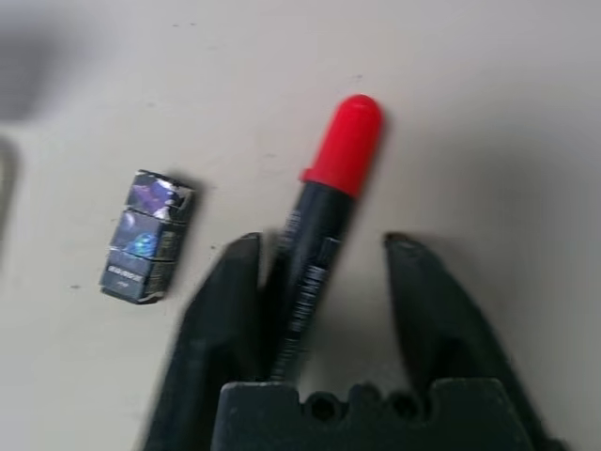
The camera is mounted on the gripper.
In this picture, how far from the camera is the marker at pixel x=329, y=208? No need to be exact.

12 centimeters.

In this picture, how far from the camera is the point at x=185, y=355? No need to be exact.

8 centimeters.

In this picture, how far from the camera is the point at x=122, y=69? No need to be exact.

14 centimeters.

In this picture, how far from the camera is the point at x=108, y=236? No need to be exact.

13 centimeters.

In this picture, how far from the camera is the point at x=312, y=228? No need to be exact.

12 centimeters.

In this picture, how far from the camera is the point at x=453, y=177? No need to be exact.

12 centimeters.

